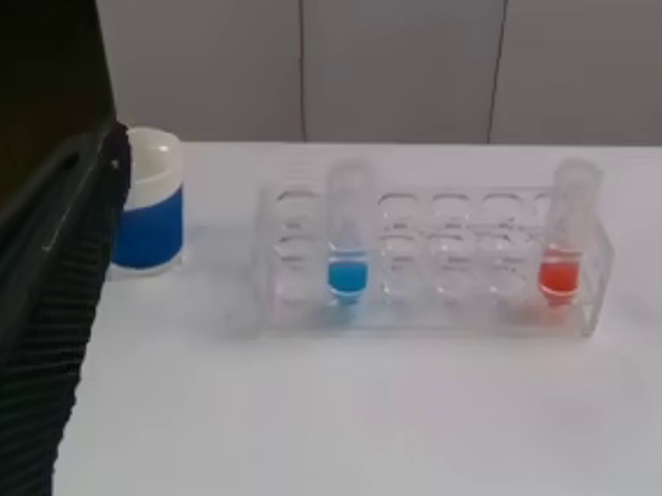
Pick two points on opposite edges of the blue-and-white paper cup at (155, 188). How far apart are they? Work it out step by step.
True size ≈ 10.8 cm
Edges: (144, 274), (163, 131)
Size in the image = √((163 - 144)² + (274 - 131)²) = 144 px
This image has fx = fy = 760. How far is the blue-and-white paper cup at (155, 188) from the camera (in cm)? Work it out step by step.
Distance = focal length × true size / size in the image = 760 × 10.8 / 144 = 57.0 cm
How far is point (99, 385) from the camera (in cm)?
48.7
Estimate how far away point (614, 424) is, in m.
0.463
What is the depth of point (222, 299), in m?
0.554
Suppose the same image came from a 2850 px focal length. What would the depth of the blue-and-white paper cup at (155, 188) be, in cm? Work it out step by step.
Distance = focal length × true size / size in the image = 2850 × 10.8 / 144 = 213.8 cm
